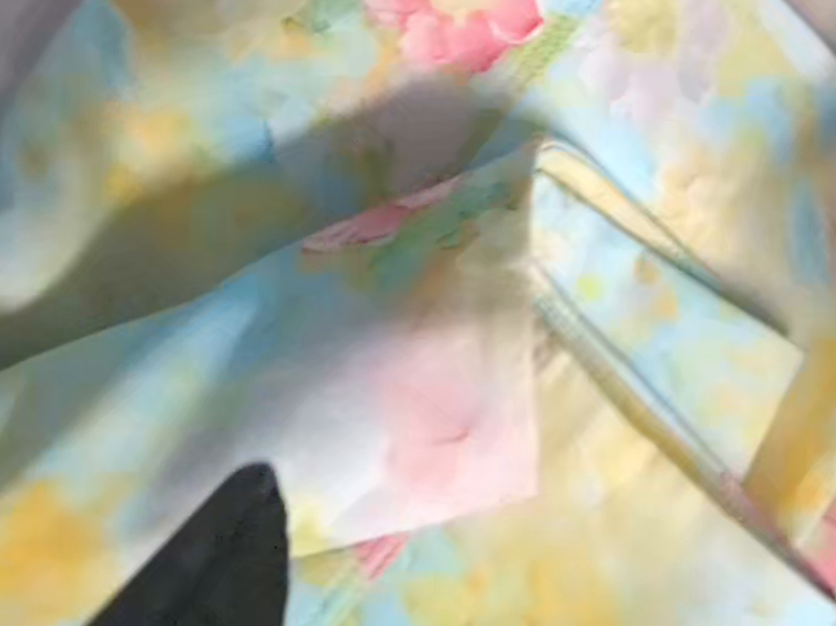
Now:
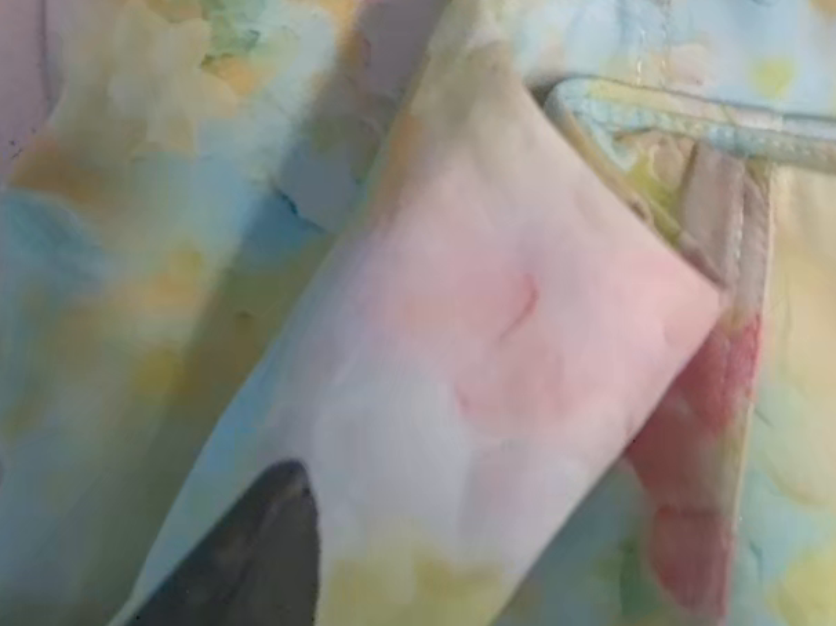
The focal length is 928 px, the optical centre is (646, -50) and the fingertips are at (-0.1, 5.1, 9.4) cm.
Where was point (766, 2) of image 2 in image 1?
[614, 243]
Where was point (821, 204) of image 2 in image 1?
[574, 387]
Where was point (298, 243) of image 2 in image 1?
[256, 169]
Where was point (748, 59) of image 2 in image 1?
[582, 267]
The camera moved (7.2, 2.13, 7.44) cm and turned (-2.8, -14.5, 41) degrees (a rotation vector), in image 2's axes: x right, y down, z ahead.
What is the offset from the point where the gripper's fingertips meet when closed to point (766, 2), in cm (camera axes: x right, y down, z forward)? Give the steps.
Match in image 1: (614, 243)
Lens distortion: small, but non-square pixels can throw off triangulation
Estimated depth ≈ 16.4 cm
Right of the camera = (x − centre x) × depth / focal length = (766 − 646) × 16.4 / 928 = 2.1 cm
Down from the camera = (y − centre y) × depth / focal length = (2 − (-50)) × 16.4 / 928 = 0.9 cm
From the fingertips = (right, down, depth) − fingertips = (2.1, 0.9, 16.4) − (-0.1, 5.1, 9.4) = (2.2, -4.2, 7.0) cm
Is that point where the fingertips would close? no
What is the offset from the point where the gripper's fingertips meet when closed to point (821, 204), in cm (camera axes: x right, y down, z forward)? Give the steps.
Match in image 1: (574, 387)
Lens distortion: small, but non-square pixels can throw off triangulation
Estimated depth ≈ 14.6 cm
Right of the camera ≈ 2.8 cm
Down from the camera ≈ 3.7 cm
From the fingertips = (right, down, depth) − fingertips = (2.8, 3.7, 14.6) − (-0.1, 5.1, 9.4) = (2.9, -1.4, 5.2) cm
Is that point where the fingertips would close? no
